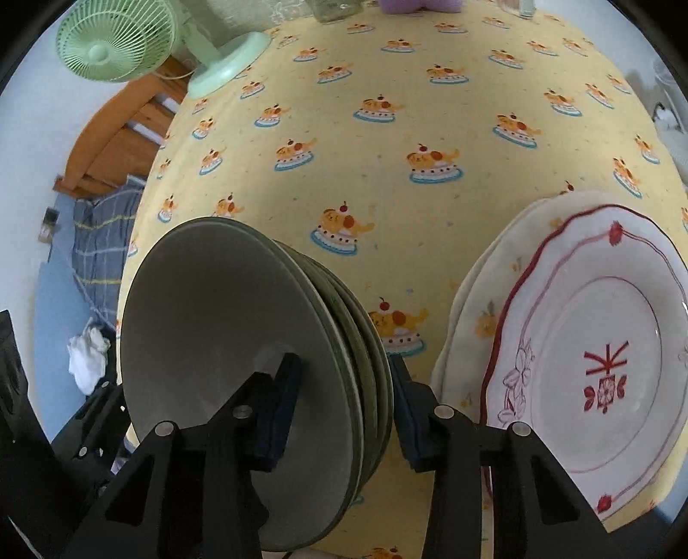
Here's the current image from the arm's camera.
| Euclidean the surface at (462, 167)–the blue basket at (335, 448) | No blue basket visible |
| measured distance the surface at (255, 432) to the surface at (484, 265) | 11.3 cm |
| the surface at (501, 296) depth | 10.1 cm |
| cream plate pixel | (477, 301) |
